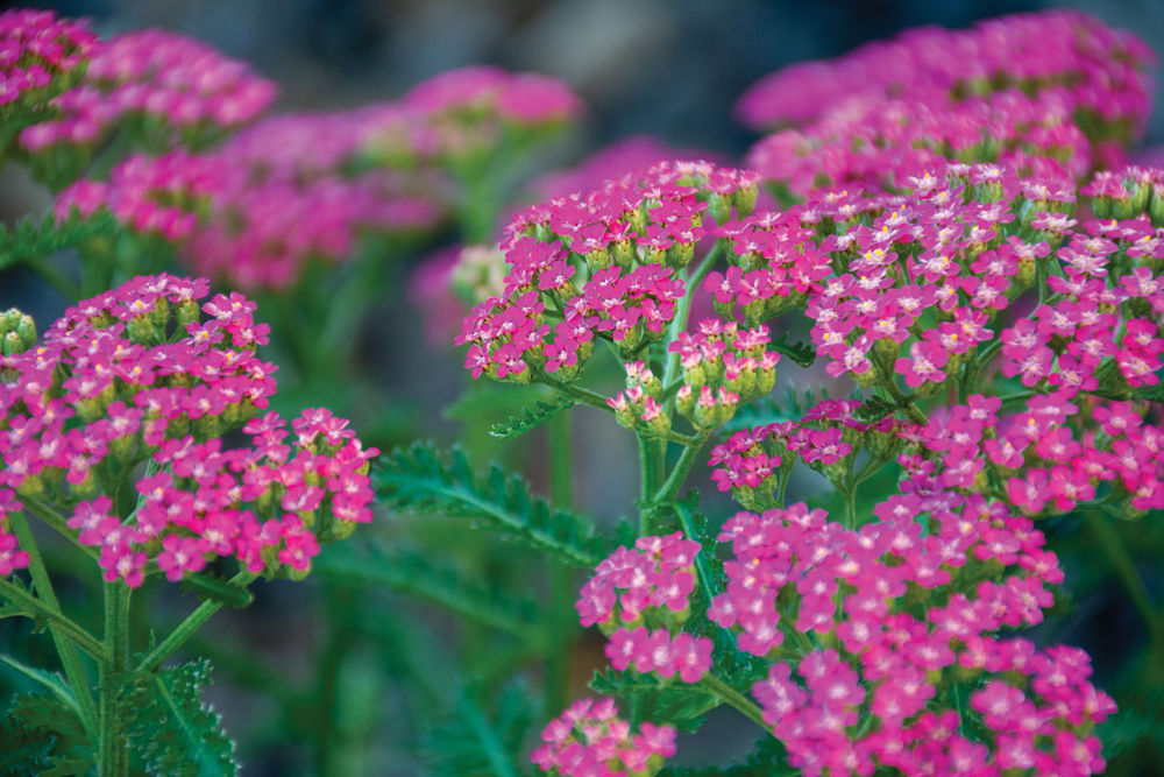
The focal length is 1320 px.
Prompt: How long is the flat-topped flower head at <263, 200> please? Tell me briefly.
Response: Around 6.9cm long.

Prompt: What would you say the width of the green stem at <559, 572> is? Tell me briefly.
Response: 0.3cm, roughly.

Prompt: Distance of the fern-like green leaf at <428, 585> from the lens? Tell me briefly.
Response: About 19.9cm from the camera.

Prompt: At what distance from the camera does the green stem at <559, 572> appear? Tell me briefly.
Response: It's roughly 21.7cm from the lens.

